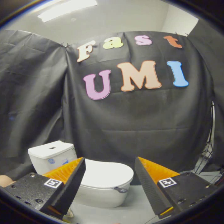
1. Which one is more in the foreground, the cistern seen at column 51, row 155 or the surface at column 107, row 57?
the cistern seen at column 51, row 155
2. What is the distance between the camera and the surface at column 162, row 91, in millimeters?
716mm
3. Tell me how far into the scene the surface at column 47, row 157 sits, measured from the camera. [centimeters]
39.5cm
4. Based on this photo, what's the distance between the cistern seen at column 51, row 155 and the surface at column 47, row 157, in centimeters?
3.5cm
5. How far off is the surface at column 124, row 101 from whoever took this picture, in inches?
31.2in
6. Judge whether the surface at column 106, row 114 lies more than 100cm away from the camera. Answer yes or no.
no
